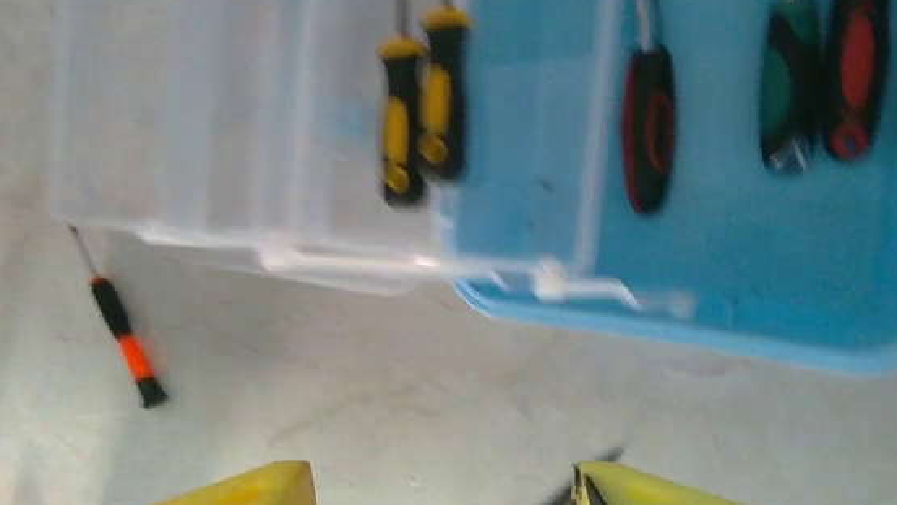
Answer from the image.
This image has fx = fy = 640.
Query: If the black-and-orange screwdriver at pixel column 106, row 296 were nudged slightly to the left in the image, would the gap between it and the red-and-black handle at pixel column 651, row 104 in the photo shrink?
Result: No
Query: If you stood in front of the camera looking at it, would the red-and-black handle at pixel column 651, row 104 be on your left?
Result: Yes
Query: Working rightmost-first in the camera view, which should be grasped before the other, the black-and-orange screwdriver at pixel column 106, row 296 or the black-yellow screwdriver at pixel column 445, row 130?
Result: The black-yellow screwdriver
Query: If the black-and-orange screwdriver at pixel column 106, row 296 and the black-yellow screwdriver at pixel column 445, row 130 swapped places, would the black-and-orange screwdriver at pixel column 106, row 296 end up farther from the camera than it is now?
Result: No
